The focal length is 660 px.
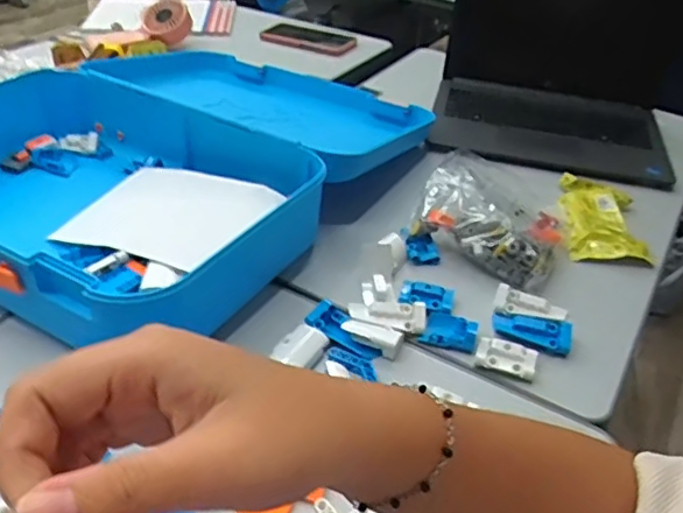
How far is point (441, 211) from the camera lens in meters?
0.66

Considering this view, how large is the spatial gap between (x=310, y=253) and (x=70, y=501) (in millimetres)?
504

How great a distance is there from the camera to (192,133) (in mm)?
725

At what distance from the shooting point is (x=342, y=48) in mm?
1081

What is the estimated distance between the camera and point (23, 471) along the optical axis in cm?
18.4

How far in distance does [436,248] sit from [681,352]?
1059mm

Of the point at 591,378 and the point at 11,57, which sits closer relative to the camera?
the point at 591,378

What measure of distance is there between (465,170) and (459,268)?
12.1 centimetres

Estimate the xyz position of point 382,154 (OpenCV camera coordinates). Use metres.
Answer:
(0.052, -0.128, 0.829)

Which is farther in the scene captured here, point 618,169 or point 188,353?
point 618,169

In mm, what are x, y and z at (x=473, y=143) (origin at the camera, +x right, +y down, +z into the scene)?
(174, -148, 865)

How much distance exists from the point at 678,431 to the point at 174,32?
1.23 metres

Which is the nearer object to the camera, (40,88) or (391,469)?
(391,469)

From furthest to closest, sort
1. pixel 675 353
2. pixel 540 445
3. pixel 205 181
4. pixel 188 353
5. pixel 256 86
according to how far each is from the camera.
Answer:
pixel 675 353 → pixel 256 86 → pixel 205 181 → pixel 540 445 → pixel 188 353

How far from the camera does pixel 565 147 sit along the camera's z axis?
0.88m

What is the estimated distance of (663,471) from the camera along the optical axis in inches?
12.53

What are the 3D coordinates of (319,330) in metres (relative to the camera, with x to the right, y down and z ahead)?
(-0.019, 0.064, 0.568)

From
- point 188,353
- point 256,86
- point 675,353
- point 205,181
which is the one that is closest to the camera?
point 188,353

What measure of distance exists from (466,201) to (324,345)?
227 mm

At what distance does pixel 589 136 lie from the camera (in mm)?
897

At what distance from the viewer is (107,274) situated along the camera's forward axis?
23.19 inches

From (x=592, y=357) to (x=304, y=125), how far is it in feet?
1.55

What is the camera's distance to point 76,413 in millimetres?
195
